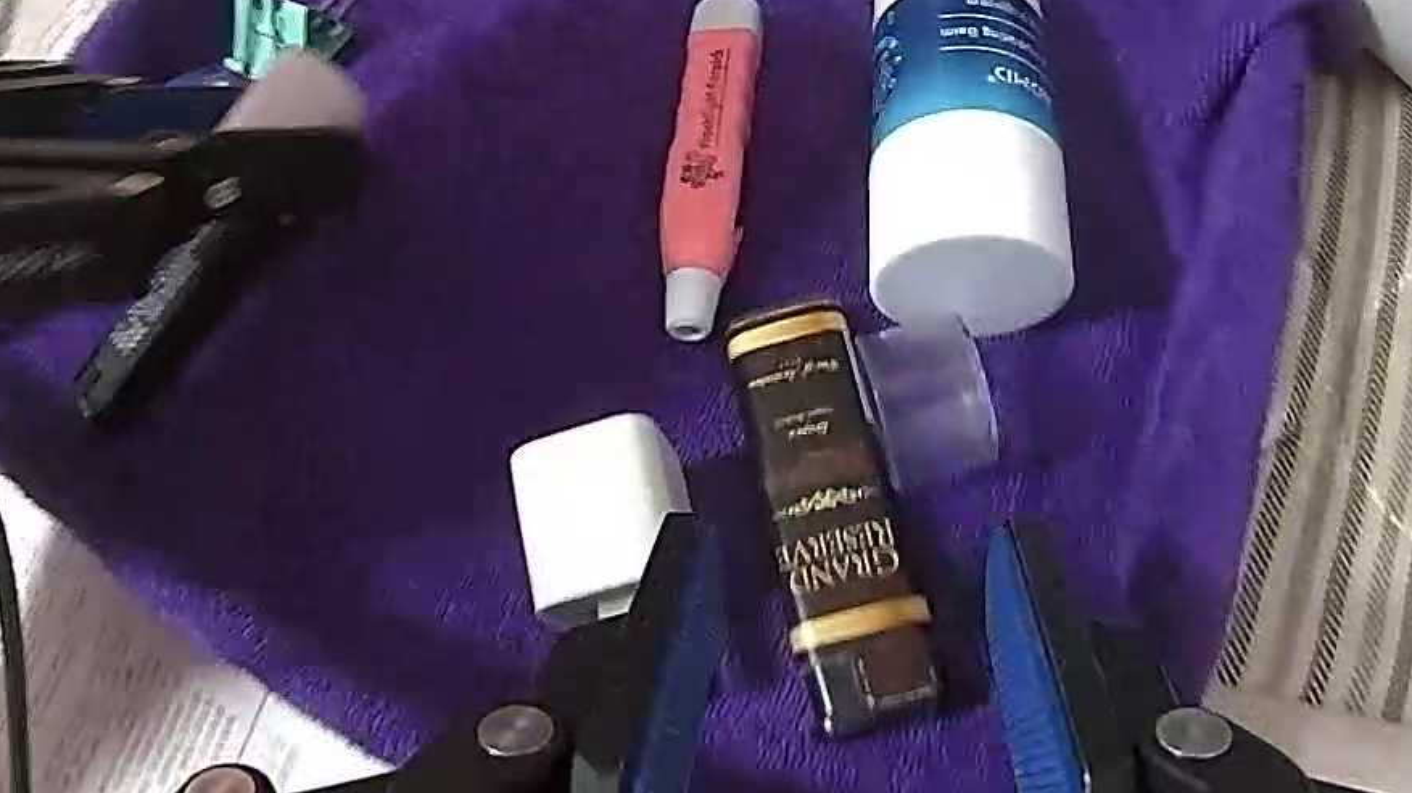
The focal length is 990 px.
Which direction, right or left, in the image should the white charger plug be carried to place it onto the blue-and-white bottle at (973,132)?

Right.

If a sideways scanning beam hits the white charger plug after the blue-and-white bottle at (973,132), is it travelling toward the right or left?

Left.

